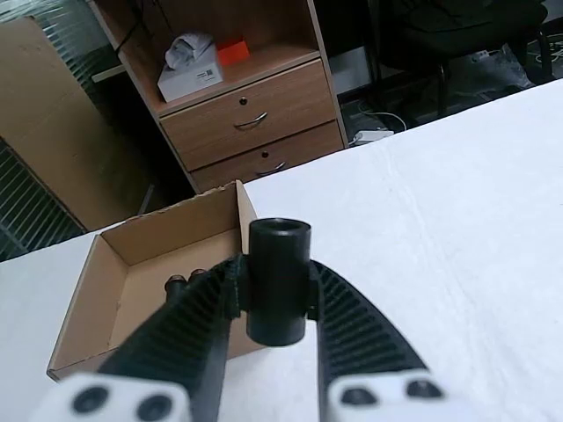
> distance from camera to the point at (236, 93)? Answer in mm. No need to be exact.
940 mm from the camera.
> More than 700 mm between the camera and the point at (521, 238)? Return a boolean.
False
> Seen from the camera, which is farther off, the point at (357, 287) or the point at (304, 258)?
My answer is the point at (357, 287).
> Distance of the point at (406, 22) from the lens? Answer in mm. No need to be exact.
About 1203 mm.
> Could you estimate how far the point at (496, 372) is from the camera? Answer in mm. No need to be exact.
Maybe 214 mm.
